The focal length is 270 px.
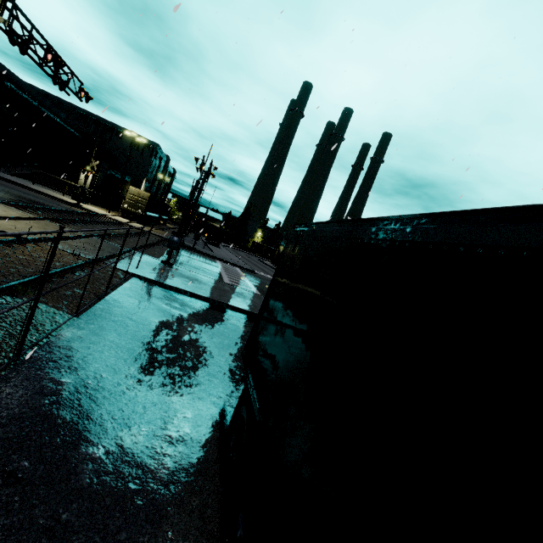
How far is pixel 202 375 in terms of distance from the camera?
21.2 feet

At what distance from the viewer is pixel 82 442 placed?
3.49m

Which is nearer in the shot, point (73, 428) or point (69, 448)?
point (69, 448)

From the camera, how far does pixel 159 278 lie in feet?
38.8

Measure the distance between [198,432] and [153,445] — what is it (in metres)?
0.80

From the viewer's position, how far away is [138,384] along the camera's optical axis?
17.1ft

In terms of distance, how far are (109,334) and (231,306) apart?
6.59 m

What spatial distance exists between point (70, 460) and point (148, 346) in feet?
11.6

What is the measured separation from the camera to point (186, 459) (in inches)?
159

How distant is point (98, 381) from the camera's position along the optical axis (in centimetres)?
457

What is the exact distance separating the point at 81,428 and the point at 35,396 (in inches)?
30.2

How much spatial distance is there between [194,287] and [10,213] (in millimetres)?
9365

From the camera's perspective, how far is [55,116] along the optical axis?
127 ft

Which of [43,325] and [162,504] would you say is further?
[43,325]

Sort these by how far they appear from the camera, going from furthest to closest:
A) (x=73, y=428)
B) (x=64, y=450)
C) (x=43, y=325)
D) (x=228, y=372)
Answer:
(x=228, y=372)
(x=43, y=325)
(x=73, y=428)
(x=64, y=450)

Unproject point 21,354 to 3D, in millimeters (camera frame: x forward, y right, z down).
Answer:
(4203, -3868, 1281)

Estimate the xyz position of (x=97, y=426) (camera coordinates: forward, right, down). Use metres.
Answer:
(3.84, -2.46, 2.19)

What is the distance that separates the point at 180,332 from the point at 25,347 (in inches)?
158

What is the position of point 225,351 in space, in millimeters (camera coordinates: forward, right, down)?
(8305, -1414, 2452)

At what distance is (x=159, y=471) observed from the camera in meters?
3.69

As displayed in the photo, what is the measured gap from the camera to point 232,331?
10.4 m

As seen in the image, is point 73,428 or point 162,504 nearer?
point 162,504

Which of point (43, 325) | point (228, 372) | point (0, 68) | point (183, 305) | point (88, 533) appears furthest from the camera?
point (0, 68)
